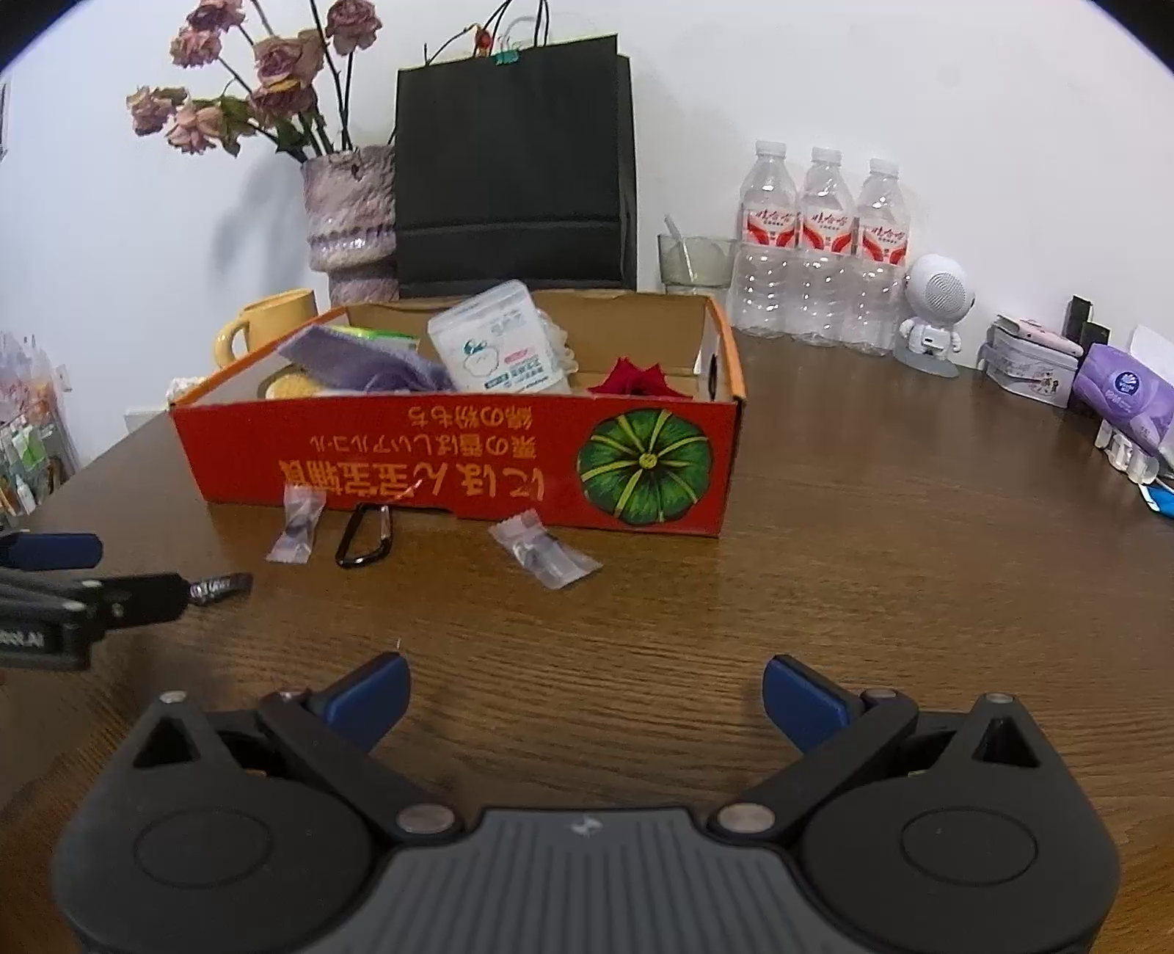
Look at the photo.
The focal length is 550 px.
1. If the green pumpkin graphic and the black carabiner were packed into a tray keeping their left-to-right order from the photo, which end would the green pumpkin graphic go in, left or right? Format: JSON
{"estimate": "right"}
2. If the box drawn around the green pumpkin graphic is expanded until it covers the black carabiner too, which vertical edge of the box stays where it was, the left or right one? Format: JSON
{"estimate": "right"}
